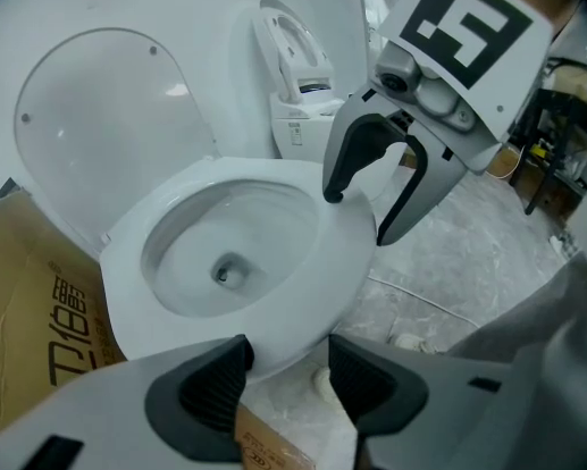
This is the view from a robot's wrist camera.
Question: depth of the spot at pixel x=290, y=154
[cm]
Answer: around 84.3 cm

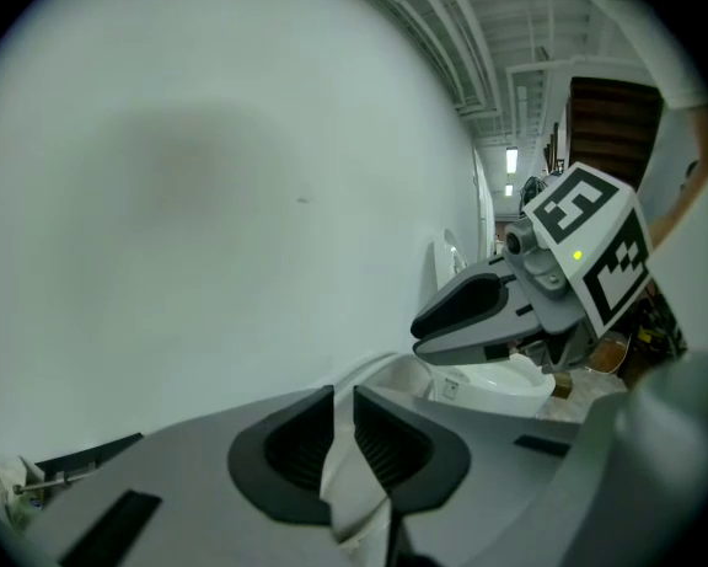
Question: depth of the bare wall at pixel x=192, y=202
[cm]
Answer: around 21.6 cm

